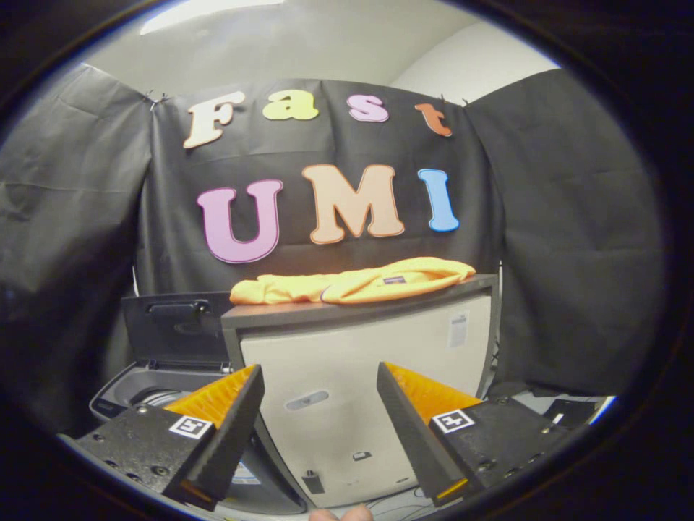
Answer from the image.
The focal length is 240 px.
Question: Determine whether the pale cabinet located at <361, 376> is positioned at a distance of less than 400 mm from the camera.
Answer: Yes.

Question: From the camera, how far is the washing machine located at <144, 391>?
Answer: 349 mm or so.

Question: Of the yellow-orange garment located at <354, 284> and point <394, 137>, which lies nearer to the camera?
Answer: Should be the yellow-orange garment located at <354, 284>.

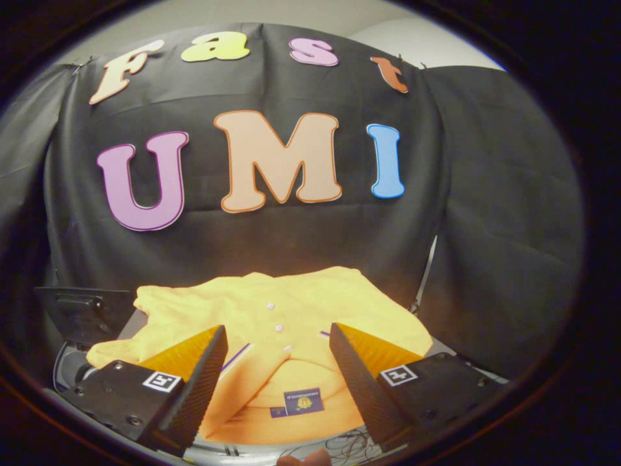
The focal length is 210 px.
Question: Determine whether point <366, 171> is positioned at a distance of less than 300 mm from the camera.
Answer: No.

Question: From the camera, how far is point <273, 210>?
Answer: 549 mm or so.

Question: Of point <206, 136> and point <414, 222>, which lies nearer to the camera?
Answer: Should be point <206, 136>.

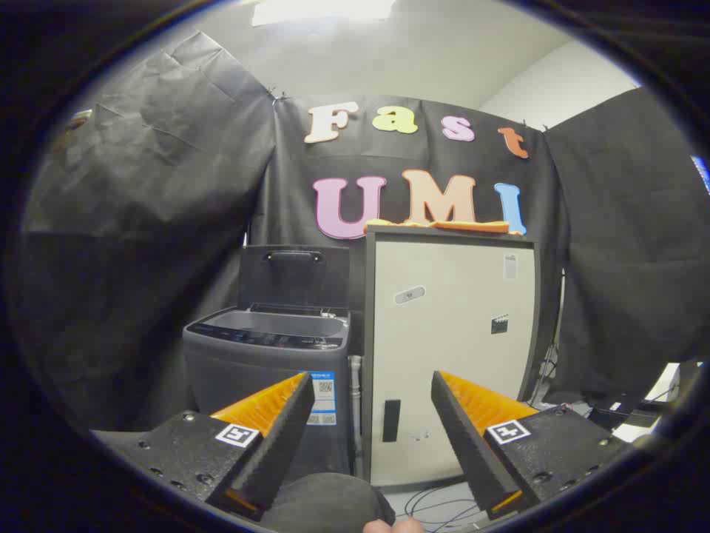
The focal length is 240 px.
Question: Determine whether the dark grey top-loading washing machine located at <267, 363> is positioned at a distance of less than 100 mm from the camera.
Answer: No.

Question: From the camera, how far is the tall cream cabinet located at <450, 333>?
Answer: 399 mm or so.

Question: Of point <191, 220> and point <464, 186>, which lies nearer to the camera?
Answer: Should be point <191, 220>.

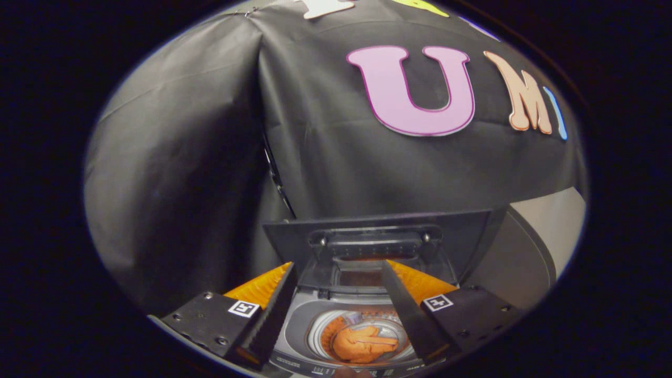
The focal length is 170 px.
Question: Determine whether point <457, 213> is positioned at a distance of less than 100 mm from the camera.
Answer: No.

Question: From the camera, how far is the lid located at <378, 235>?
Answer: 217 mm or so.

Question: Of point <313, 144> and point <380, 217>, which lies nearer to the camera?
Answer: Should be point <380, 217>.

